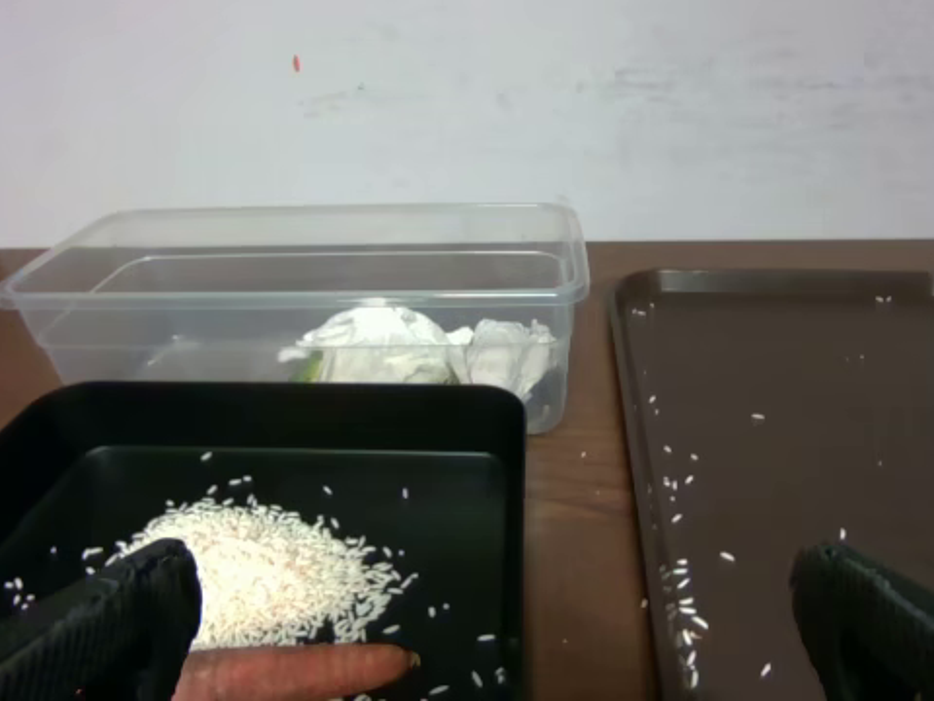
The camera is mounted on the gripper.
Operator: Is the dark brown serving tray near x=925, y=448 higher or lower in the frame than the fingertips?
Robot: higher
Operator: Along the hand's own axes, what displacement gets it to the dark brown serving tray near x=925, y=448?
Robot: right 0.239 m, down 0.130 m and forward 0.219 m
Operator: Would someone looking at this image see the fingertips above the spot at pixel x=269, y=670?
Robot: yes
